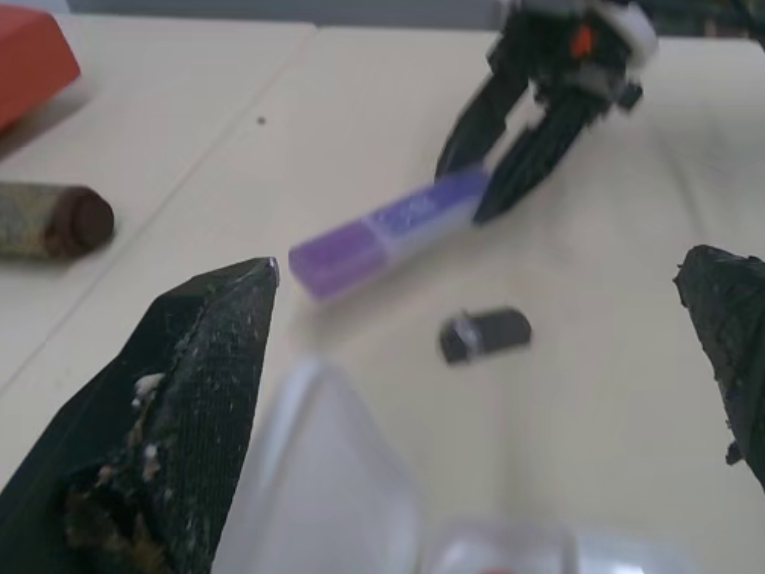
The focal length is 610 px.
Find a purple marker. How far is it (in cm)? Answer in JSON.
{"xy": [345, 257], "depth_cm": 28.0}
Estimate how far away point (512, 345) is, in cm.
26.6
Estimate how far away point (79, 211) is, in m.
0.33
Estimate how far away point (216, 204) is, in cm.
37.5
